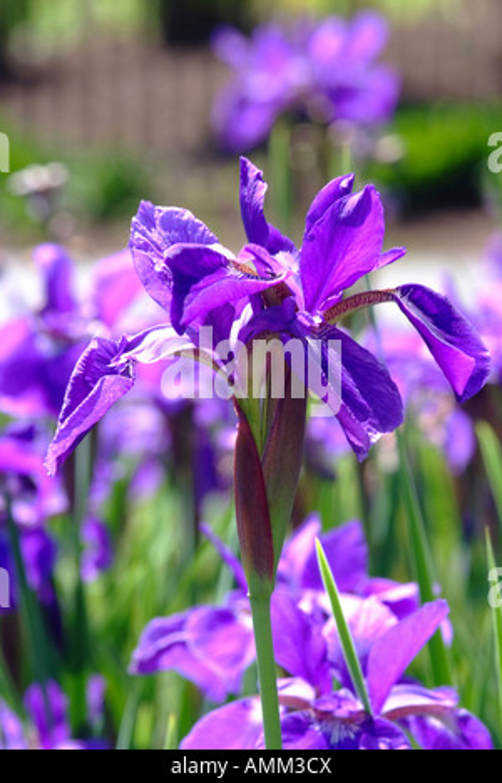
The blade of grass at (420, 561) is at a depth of 49.0 cm.
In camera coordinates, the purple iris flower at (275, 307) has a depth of 38.9 cm.
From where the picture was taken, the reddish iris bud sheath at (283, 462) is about 39.1 cm away.
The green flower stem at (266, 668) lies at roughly 38.1 cm from the camera.
